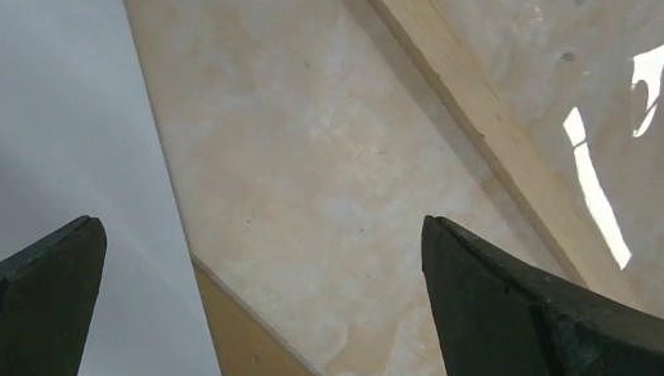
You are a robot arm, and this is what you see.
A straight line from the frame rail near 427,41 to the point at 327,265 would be 4.4 inches long.
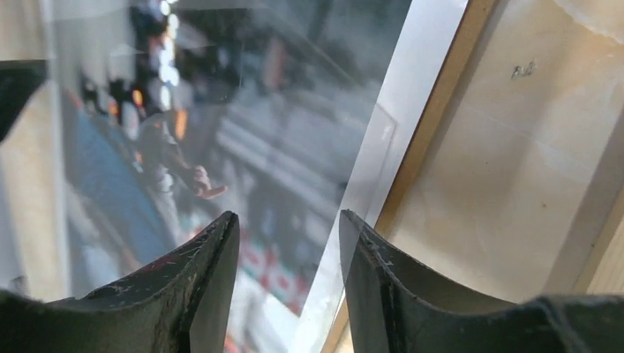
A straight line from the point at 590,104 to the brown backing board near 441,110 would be 1.6 inches long.
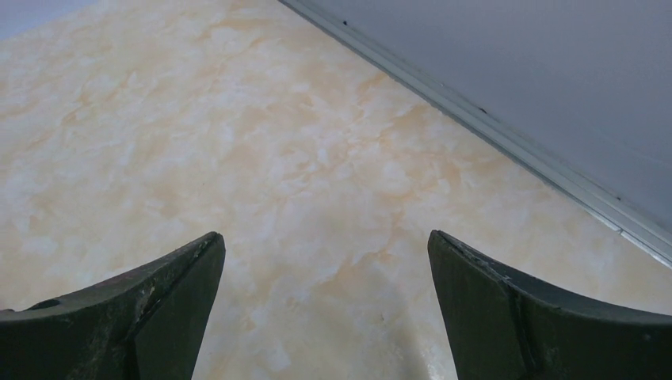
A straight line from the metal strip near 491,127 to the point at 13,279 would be 14.1 inches long.
